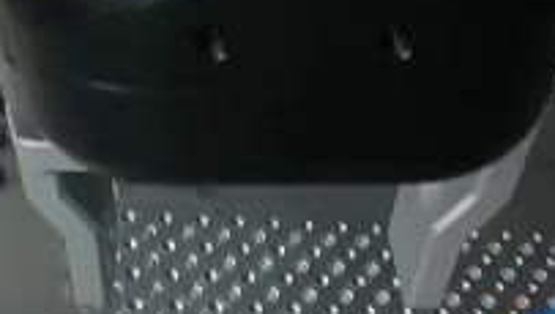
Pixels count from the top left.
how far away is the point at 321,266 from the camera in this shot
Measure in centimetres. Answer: 44.0 centimetres
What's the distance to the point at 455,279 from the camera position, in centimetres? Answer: 45.8 centimetres
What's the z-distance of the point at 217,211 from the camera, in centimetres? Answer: 45.2 centimetres
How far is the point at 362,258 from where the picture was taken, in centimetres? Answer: 45.2 centimetres
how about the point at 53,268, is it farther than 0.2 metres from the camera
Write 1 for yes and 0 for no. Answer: 1
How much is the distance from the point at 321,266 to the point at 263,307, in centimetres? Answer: 4.6 centimetres
